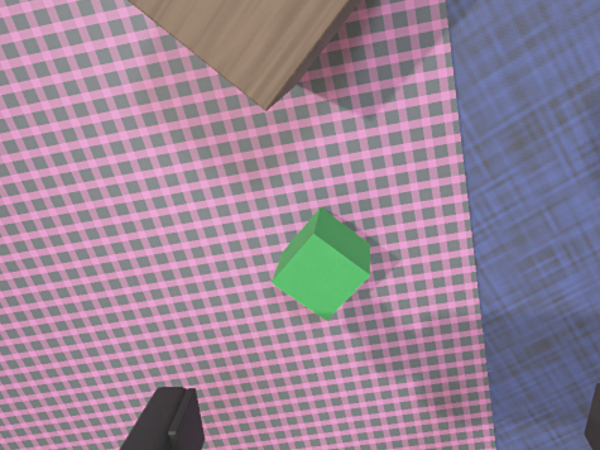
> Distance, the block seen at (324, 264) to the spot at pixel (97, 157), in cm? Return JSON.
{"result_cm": 10.7}
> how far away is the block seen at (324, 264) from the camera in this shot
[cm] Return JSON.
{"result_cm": 18.4}
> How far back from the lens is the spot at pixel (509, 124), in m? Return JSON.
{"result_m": 0.182}
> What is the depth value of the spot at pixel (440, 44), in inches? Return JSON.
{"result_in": 6.8}
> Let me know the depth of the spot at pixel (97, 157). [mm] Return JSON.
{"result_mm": 210}
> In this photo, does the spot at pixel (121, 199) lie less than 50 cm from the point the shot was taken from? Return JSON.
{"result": true}
